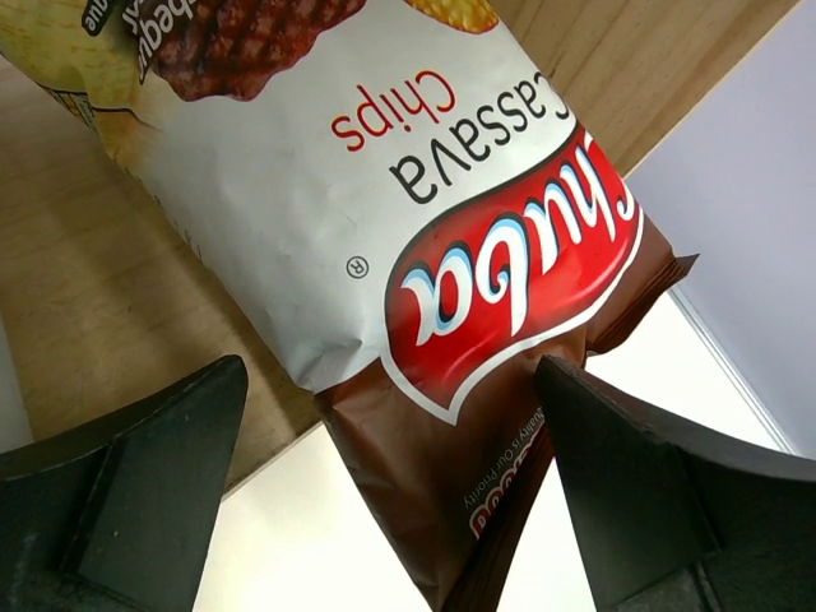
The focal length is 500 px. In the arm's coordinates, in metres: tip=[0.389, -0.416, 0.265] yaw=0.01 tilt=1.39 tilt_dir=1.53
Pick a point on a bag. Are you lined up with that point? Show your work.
Bag: at (406, 211)
Where the gripper would land if lowered straight down: (403, 375)
Offset right in the picture ≈ -0.011 m
Offset up in the picture ≈ 0.027 m
Picture right, in the arm's axes = (cos(yaw), sin(yaw)) = (cos(0.01), sin(0.01)) = (1.000, 0.010)
Picture up, in the arm's axes = (-sin(yaw), cos(yaw)) = (-0.010, 1.000)
Move = offset right × picture right + offset up × picture up = -0.011 × (1.000, 0.010) + 0.027 × (-0.010, 1.000) = (-0.011, 0.027) m
New position = tip + move = (0.389, -0.416) + (-0.011, 0.027) = (0.378, -0.389) m
Length of the move = √((-0.011)² + 0.027²) = 0.029 m
Lined up (within 0.02 m)? 0.029 ≥ 0.02, so no
